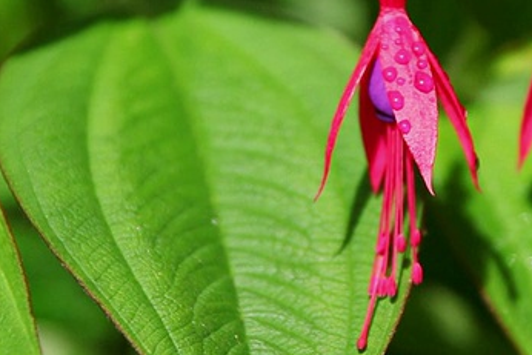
Seen from the camera, the drooping blossom located at 397,117 lies at a depth of 21.2 centimetres.
The spot at pixel 483,338 sits 30.3 centimetres from the camera.
The camera sees the pink petal located at 409,86 at a depth of 21.3 centimetres.
Judging by eye, the spot at pixel 217,222 is 22.6 centimetres from the camera.
